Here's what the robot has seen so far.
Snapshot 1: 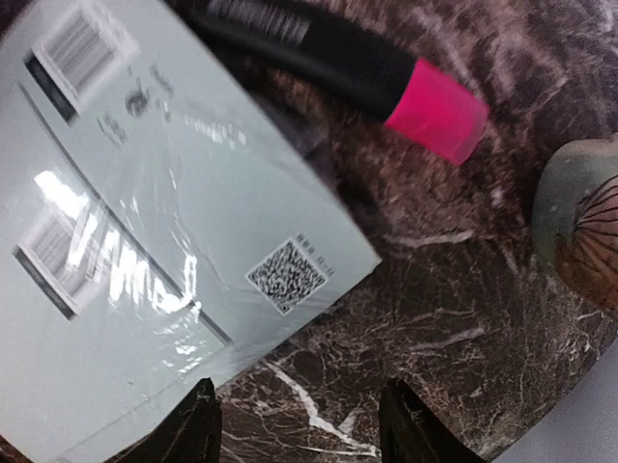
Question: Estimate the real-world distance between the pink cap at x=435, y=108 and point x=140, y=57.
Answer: 94 millimetres.

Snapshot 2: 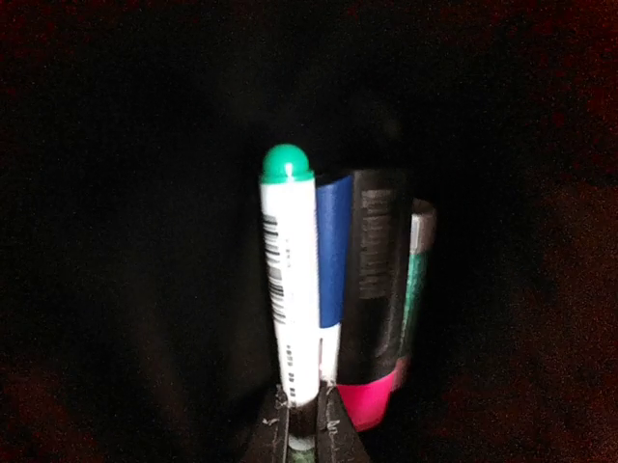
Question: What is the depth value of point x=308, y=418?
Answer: 72 millimetres.

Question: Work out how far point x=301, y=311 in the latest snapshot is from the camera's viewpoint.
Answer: 83 millimetres.

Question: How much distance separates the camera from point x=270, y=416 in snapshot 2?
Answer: 74 millimetres.

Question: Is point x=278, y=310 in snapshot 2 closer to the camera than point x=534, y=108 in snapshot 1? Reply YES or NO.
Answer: YES.

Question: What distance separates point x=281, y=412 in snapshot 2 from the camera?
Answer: 75 millimetres.

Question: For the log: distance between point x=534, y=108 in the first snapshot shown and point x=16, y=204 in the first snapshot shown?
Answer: 211 millimetres.

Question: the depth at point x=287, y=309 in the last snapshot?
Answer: 82 millimetres.

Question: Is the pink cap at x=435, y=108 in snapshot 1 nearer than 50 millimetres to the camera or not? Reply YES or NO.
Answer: NO.

